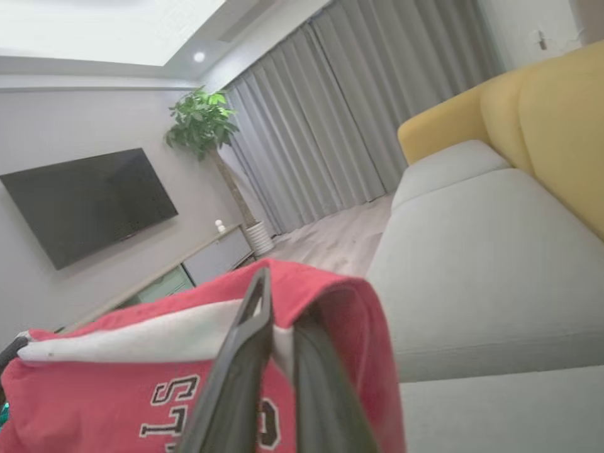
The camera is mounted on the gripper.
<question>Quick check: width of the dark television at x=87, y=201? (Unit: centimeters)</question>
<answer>73.4 centimeters.</answer>
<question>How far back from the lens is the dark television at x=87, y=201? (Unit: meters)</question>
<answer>2.422 meters.</answer>
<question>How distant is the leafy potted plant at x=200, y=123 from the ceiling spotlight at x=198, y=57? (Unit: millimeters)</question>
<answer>950 millimeters.</answer>
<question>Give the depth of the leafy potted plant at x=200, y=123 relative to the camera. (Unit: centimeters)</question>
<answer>335.7 centimeters.</answer>
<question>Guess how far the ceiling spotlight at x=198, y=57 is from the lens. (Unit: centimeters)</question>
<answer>362.6 centimeters.</answer>
